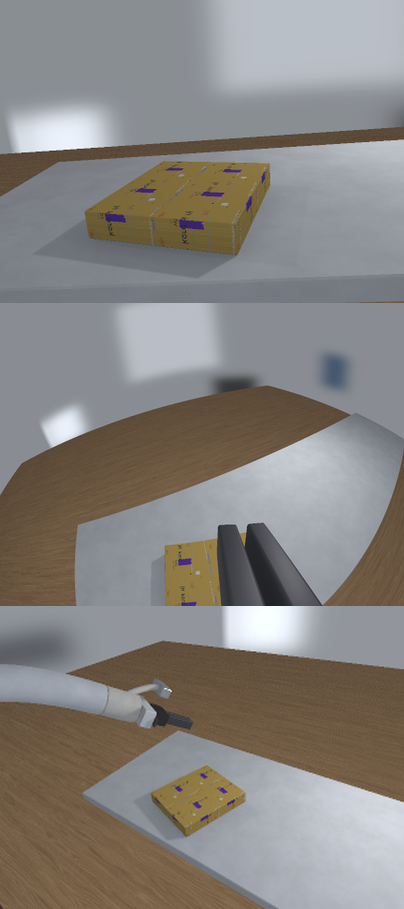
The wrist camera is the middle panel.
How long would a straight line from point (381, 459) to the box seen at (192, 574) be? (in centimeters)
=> Roughly 94.9 cm
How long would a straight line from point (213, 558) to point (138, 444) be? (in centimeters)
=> Roughly 271.5 cm
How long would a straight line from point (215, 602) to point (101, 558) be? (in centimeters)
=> Roughly 32.5 cm
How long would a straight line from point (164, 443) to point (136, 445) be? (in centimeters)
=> Roughly 53.8 cm
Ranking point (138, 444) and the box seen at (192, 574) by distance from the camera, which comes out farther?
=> Point (138, 444)
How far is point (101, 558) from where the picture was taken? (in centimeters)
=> Roughly 33.9 cm
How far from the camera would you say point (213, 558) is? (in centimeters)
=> Roughly 30.6 cm
